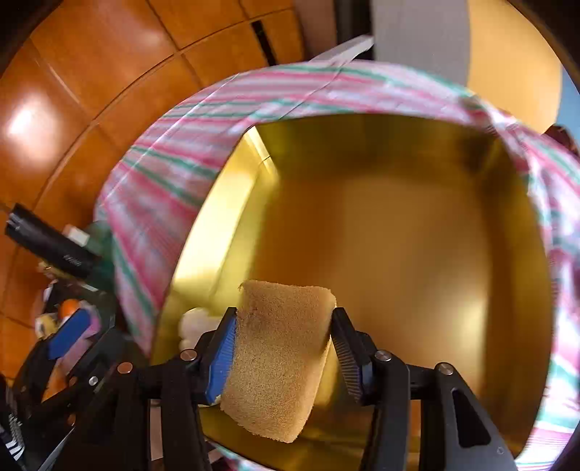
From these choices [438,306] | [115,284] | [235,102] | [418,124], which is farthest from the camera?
[235,102]

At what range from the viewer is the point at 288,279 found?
7.10 inches

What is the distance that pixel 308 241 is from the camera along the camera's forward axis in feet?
0.62

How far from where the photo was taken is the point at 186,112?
460 millimetres

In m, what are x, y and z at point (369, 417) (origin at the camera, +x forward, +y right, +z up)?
(0.116, 0.058, -0.114)

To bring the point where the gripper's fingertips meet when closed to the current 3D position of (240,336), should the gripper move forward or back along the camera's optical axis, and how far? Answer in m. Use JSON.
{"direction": "back", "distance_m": 0.024}

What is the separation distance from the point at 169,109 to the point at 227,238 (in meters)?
0.72

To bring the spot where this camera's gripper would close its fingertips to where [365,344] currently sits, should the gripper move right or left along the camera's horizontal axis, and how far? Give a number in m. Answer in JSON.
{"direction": "right", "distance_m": 0.032}

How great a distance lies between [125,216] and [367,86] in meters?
0.47

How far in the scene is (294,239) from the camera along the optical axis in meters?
0.20

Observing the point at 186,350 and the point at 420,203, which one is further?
the point at 420,203

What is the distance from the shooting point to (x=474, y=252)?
138 mm

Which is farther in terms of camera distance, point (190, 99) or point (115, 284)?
point (190, 99)

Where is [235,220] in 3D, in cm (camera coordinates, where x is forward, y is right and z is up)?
(21.8, -5.0, 3.3)

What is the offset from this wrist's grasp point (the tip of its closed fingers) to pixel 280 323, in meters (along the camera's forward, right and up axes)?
(-0.024, -0.004, 0.002)

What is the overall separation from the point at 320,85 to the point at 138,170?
410 mm

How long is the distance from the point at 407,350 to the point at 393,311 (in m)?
0.03

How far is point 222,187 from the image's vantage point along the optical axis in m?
0.19

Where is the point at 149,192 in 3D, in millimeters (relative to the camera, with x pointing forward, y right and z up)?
(320, -231, 104)

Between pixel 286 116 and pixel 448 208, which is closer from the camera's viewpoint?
pixel 448 208

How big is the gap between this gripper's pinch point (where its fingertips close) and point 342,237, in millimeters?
87

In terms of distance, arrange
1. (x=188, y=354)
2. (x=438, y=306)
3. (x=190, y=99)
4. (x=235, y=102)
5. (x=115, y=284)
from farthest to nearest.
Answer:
(x=190, y=99) → (x=235, y=102) → (x=115, y=284) → (x=438, y=306) → (x=188, y=354)

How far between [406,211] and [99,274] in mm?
462

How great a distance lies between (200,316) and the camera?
0.14 meters

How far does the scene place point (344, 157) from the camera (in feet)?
0.72

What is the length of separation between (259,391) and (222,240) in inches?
5.72

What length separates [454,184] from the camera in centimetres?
16.7
